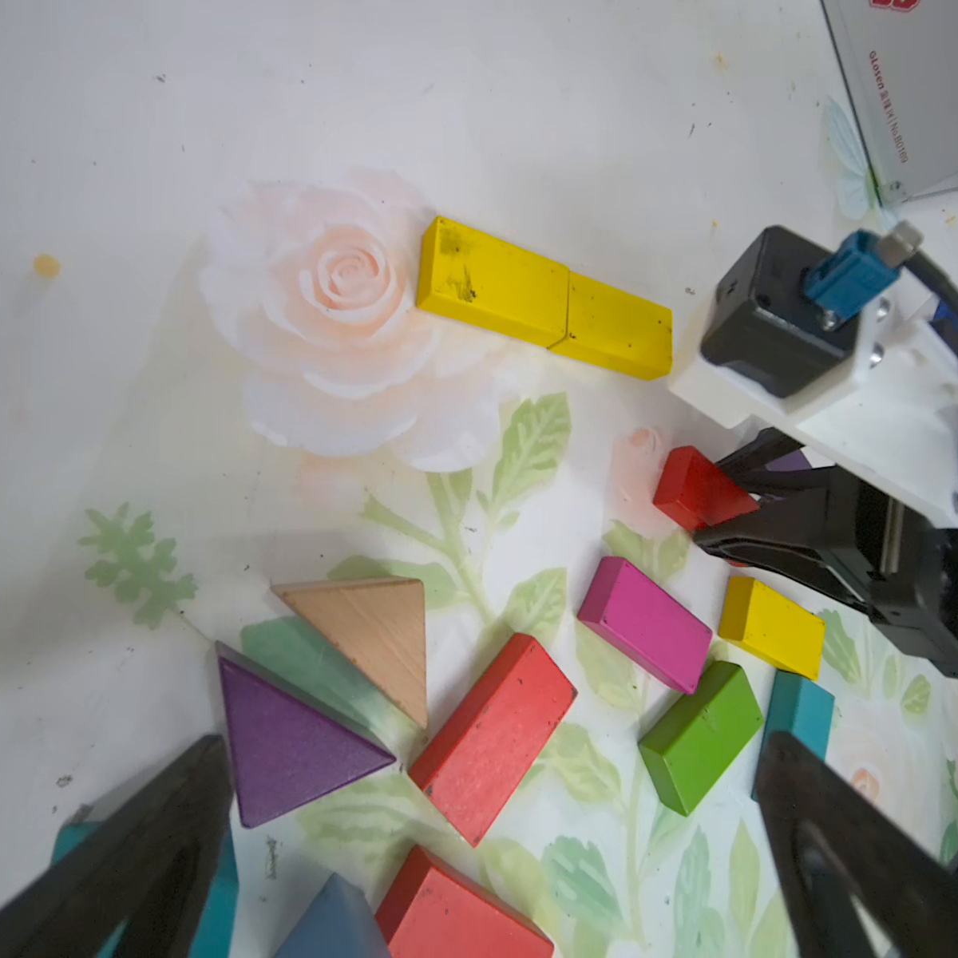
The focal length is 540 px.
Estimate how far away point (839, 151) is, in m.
0.38
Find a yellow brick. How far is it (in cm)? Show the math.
Position in the image: (483, 284)
Endpoints: (422, 260), (567, 305)
Span in the image = √((567 - 422)² + (305 - 260)²) = 152 px
Actual span ≈ 6.2 cm
Depth = focal length · actual span / span in the image = 540 · 6.2 / 152 = 22.0 cm
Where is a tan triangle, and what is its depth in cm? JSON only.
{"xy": [371, 613], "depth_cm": 15.7}
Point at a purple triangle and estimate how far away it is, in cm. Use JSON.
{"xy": [297, 756], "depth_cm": 14.3}
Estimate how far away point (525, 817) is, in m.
0.20
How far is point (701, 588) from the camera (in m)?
0.26
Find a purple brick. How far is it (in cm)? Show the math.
Position in the image: (632, 613)
Endpoints: (626, 654), (670, 596)
Span in the image = √((670 - 626)² + (654 - 596)²) = 73 px
Actual span ≈ 3.1 cm
Depth = focal length · actual span / span in the image = 540 · 3.1 / 73 = 22.9 cm
